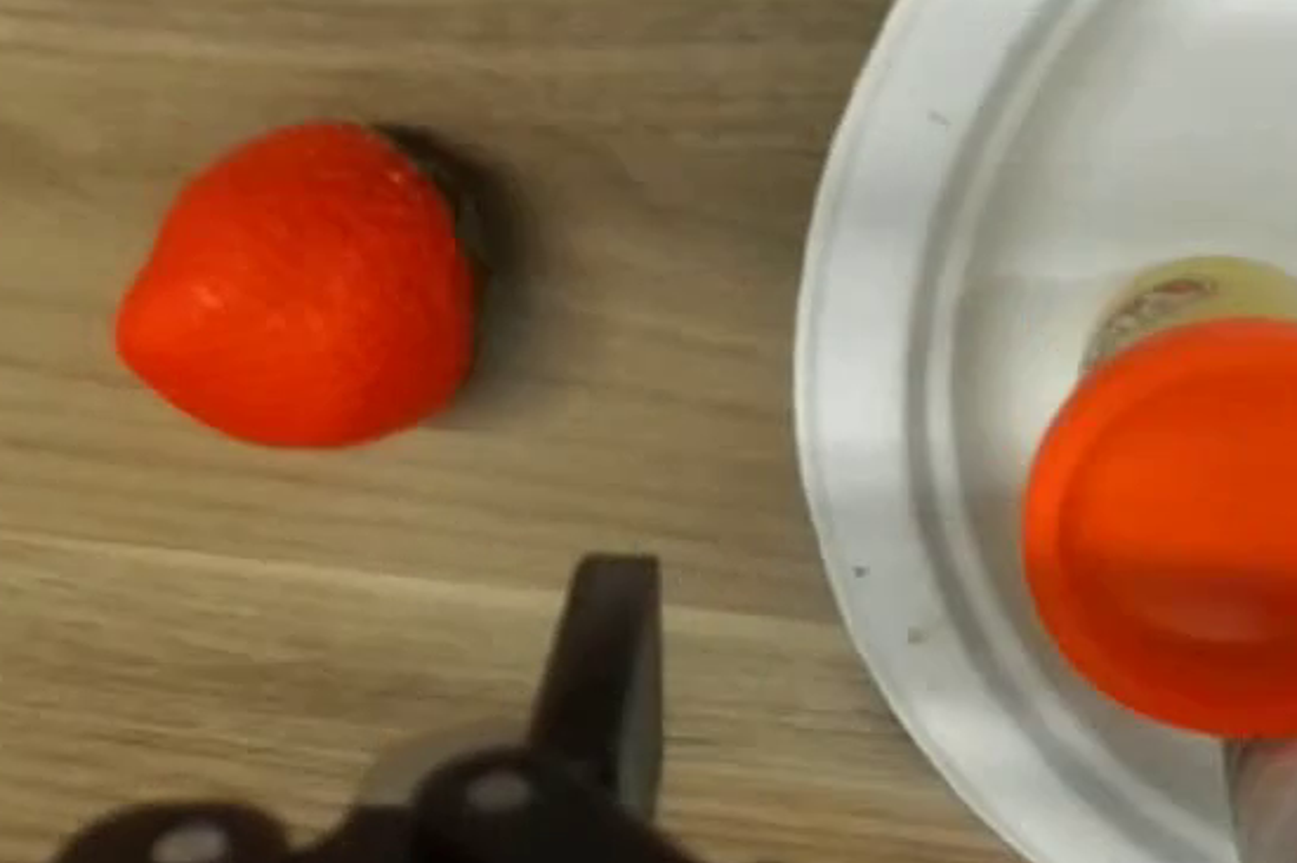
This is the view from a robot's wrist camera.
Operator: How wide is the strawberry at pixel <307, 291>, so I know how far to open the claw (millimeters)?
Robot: 42 mm
